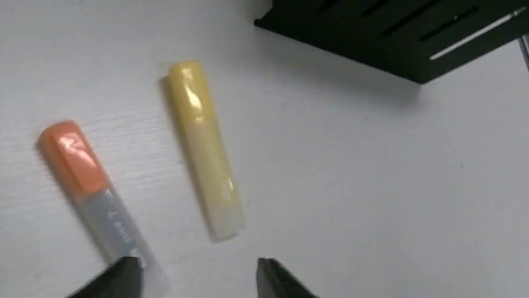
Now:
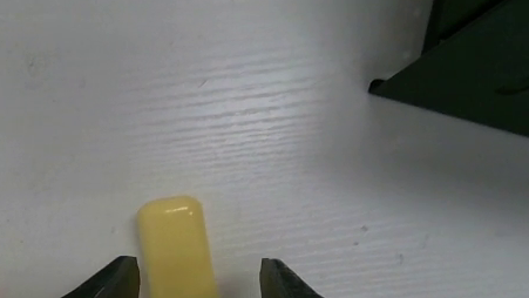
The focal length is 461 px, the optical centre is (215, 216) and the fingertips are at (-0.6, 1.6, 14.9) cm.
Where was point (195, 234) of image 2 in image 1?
[200, 85]
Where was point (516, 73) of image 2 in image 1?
out of view
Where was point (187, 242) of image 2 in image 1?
[197, 88]
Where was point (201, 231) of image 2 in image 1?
[202, 84]
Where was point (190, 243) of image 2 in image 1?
[199, 91]
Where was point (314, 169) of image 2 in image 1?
[237, 62]
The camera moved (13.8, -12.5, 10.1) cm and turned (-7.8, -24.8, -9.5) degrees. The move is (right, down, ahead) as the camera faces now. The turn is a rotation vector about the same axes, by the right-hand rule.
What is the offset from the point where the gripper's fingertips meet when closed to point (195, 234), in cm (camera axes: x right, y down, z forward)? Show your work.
Match in image 1: (200, 85)
Lens distortion: small
With the camera's turn undone = (200, 85) rotated by (7.8, 24.8, 9.5) degrees = (447, 14)
Disparity in x = 447 - 195 = 252 px
Pixels from centre = 447 - 215 = 232 px
Depth = (focal length · move right - pixels from centre · move ahead) / disparity = (461 · 13.8 - 232 · 10.1) / 252 = (6361.8 - 2343.2) / 252 = 4018.6 / 252 = 15.9 cm
Right of the camera = (x - centre x) · depth / focal length = (195 - 215) · 15.9 / 461 = -0.7 cm
Down from the camera = (y - centre y) · depth / focal length = (234 - 216) · 15.9 / 461 = 0.6 cm
From the fingertips = (right, down, depth) - fingertips = (-0.7, 0.6, 15.9) - (-0.6, 1.6, 14.9) = (-0.1, -1.0, 1.0) cm
If I closed now, would that point be between the fingertips? maybe
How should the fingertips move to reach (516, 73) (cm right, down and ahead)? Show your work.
Match in image 1: out of view, so can't triangulate
Depth ≈ 13.3 cm
Right of the camera = (x - centre x) · depth / focal length = (516 - 215) · 13.3 / 461 = 8.7 cm
Down from the camera = (y - centre y) · depth / focal length = (73 - 216) · 13.3 / 461 = -4.1 cm
From the fingertips = (right, down, depth) - fingertips = (8.7, -4.1, 13.3) - (-0.6, 1.6, 14.9) = (9.3, -5.7, -1.6) cm
If I closed now, would that point be between the fingertips? no
